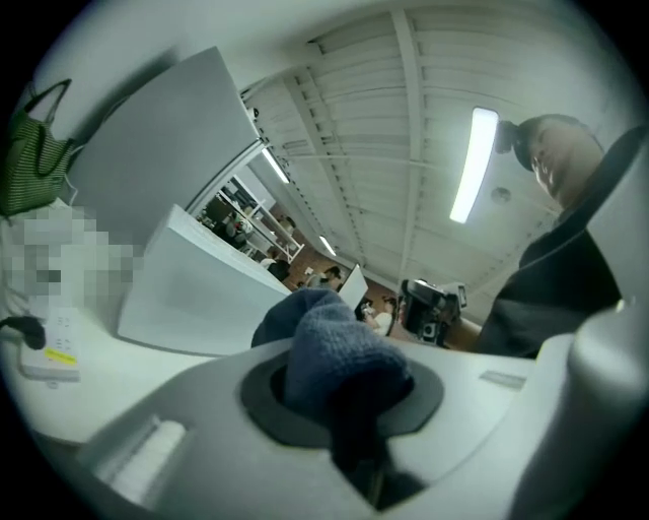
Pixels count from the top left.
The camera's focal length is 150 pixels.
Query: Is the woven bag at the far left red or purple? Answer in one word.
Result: Green
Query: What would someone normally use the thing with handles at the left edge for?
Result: It is normally used for carrying belongings or shopping.
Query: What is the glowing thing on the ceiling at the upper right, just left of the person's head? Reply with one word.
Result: Light
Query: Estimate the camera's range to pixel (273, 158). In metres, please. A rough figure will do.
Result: 2.4
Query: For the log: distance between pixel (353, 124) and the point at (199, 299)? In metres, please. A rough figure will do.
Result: 2.2
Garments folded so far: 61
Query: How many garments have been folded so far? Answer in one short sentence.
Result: So far, 61 garments have been folded.
